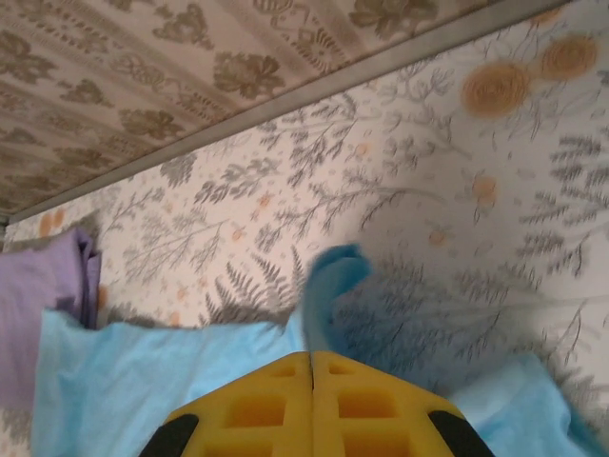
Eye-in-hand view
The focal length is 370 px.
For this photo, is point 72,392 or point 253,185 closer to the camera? Point 253,185.
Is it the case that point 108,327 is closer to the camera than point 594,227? No.
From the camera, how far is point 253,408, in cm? 7.2 centimeters.
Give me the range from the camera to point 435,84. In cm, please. 26.1 centimeters.
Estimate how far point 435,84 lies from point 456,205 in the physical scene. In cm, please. 8.9 centimeters.
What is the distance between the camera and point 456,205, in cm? 24.0 centimeters.
